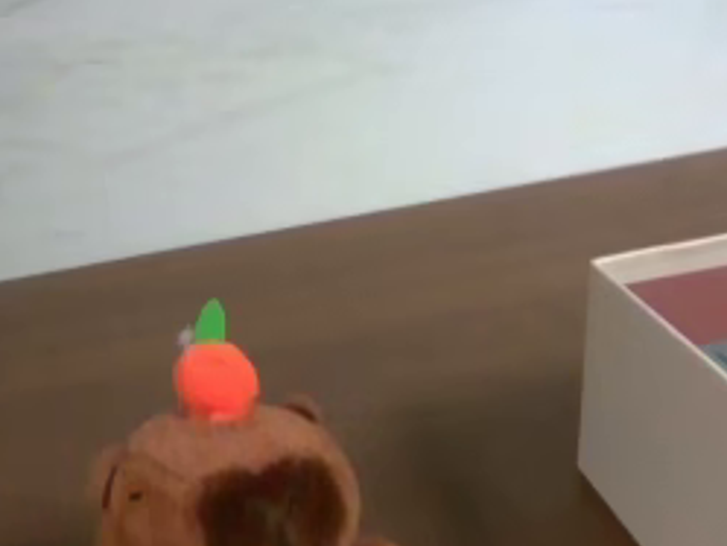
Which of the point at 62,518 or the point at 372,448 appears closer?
the point at 62,518

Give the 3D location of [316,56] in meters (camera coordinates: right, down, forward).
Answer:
(-0.031, -0.132, 0.600)

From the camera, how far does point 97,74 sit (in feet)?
1.863

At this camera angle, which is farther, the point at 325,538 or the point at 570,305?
the point at 570,305

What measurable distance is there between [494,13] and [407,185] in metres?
0.117

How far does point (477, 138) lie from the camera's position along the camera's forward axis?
0.649 meters

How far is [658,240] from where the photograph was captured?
0.576 m

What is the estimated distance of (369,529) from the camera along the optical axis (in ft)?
1.195

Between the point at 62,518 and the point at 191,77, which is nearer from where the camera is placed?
the point at 62,518

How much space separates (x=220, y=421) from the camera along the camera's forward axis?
0.242m

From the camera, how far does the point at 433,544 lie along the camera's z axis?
0.356 m

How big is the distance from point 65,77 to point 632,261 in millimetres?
363

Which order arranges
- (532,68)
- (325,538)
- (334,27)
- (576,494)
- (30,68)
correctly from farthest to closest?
(532,68) > (334,27) > (30,68) > (576,494) > (325,538)

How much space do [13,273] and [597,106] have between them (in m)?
0.397

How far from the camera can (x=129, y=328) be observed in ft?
1.728

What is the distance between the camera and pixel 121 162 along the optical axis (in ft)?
1.942

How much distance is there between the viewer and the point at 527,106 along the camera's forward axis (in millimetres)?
649

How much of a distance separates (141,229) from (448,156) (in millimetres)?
206

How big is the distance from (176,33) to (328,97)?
10.3cm

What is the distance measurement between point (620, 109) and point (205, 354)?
1.586 ft

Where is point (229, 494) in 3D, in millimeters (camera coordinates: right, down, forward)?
(-34, 56, 234)

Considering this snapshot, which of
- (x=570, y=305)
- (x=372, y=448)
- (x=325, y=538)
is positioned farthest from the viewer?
(x=570, y=305)

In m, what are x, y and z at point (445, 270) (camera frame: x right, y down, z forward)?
(0.044, -0.001, 0.562)
